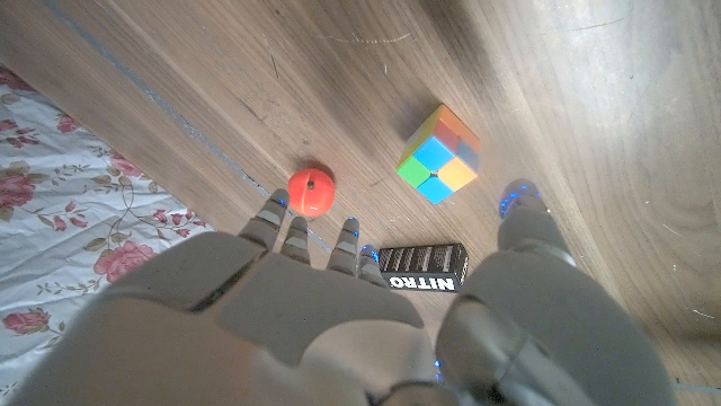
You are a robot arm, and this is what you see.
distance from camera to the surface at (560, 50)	17.0 cm.
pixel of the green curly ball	Not in the image.
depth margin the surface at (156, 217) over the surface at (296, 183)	21.8 cm.
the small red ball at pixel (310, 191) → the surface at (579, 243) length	29.9 cm.
